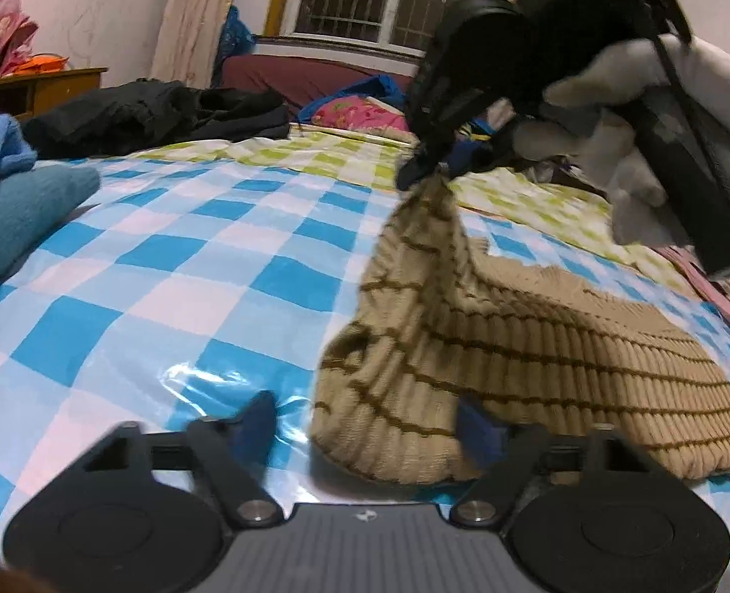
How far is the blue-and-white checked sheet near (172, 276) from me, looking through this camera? 22.0 centimeters
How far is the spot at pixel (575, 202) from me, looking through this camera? 104.4 centimeters
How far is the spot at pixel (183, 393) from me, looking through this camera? 14.5 centimeters
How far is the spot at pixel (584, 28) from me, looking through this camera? 9.4 centimeters
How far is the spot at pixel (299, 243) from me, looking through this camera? 30.8 centimeters
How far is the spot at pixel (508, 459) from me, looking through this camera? 7.5 centimeters
